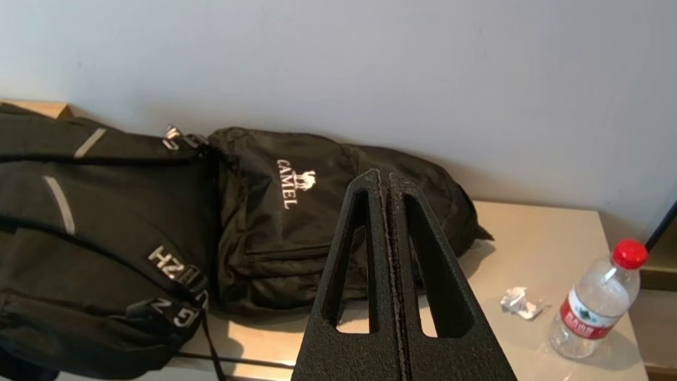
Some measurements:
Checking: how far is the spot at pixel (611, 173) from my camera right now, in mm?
758 mm

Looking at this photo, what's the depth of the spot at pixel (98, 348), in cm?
50.6 cm

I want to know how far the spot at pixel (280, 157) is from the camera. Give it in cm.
71.5 cm

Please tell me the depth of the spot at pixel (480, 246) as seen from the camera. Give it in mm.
760 mm

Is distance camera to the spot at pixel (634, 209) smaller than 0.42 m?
no

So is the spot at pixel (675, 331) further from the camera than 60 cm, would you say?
yes

